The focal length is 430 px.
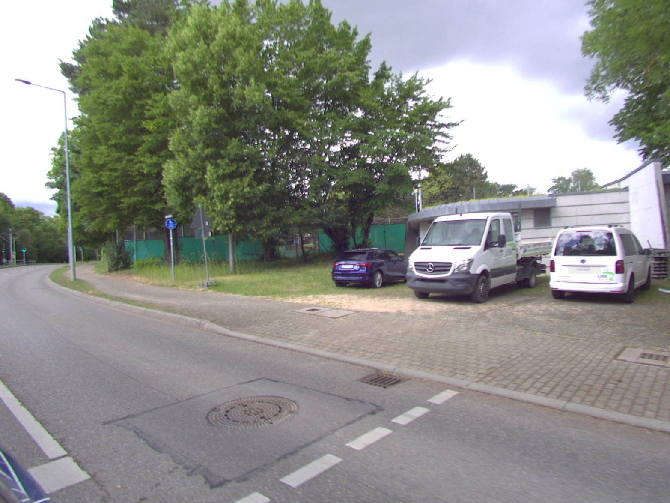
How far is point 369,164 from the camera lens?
2127 cm

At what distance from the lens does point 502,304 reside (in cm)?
1022

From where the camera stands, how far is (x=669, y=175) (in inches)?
555

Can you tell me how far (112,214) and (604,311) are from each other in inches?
909

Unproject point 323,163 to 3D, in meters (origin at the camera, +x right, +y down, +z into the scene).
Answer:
(-0.51, -3.94, 19.74)

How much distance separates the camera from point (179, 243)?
30.9 metres

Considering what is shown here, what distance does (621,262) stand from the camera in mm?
9438

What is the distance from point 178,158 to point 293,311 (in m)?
11.5

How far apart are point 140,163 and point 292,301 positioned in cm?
1714

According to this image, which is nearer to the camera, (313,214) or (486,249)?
(486,249)

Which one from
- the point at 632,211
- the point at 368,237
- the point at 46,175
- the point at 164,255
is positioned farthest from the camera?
the point at 46,175

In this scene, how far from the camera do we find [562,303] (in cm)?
1029

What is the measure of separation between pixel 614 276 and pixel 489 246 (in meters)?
2.80

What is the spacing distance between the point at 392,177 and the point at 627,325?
46.4ft

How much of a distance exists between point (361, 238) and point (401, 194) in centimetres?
440

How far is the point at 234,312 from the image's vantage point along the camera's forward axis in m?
9.99

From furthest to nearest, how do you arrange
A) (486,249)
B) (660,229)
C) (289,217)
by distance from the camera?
(289,217) → (660,229) → (486,249)

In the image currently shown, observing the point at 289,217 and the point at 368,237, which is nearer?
the point at 289,217

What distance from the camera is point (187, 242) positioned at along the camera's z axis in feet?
101

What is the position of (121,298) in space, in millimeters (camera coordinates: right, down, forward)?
(-6647, 1421, 13486)

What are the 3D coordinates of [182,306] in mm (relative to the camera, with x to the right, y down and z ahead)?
(-3899, 1366, 10979)

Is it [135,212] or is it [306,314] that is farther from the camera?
[135,212]

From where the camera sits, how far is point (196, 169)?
18576 millimetres
